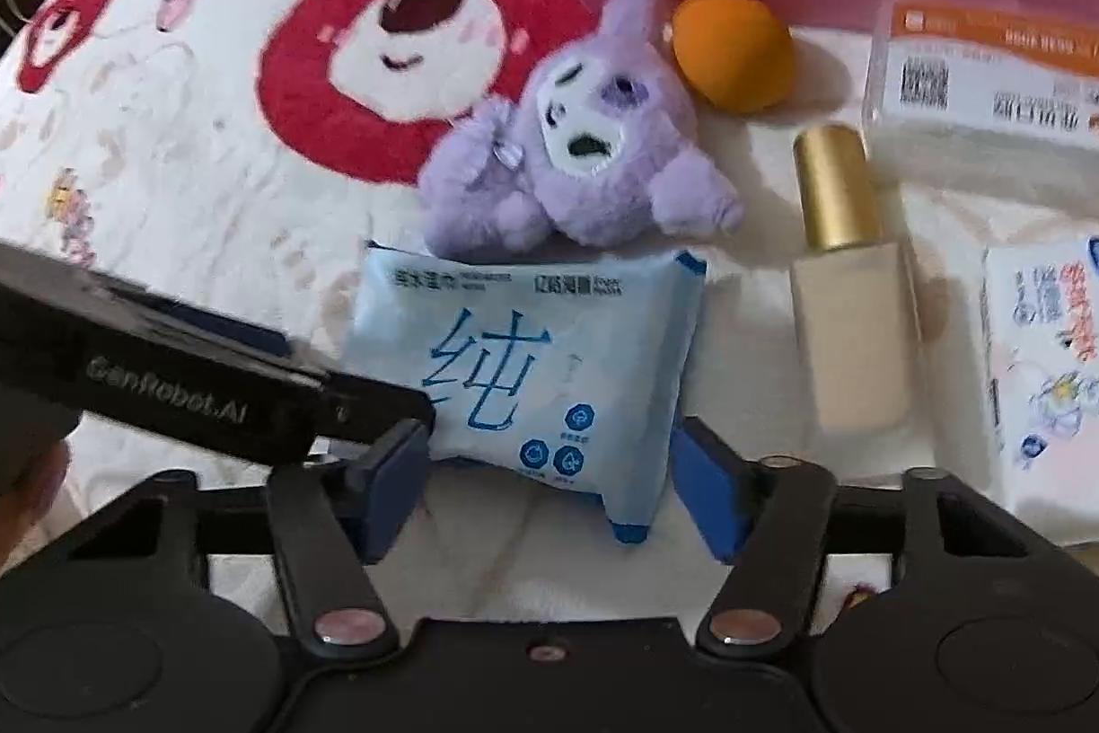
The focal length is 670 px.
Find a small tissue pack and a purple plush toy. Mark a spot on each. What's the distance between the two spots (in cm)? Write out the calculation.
Small tissue pack: pixel (1071, 461), depth ≈ 12.4 cm
Purple plush toy: pixel (597, 156), depth ≈ 20.2 cm
Gap in the image plane ≈ 14.1 cm
Depth gap = 20.2 - 12.4 = 7.8 cm
Distance = √(gap in the image plane² + depth gap²) = √(14.1² + 7.8²) = 16.1 cm
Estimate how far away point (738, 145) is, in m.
0.220
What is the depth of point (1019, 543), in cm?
6.5
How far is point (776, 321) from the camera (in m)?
0.192
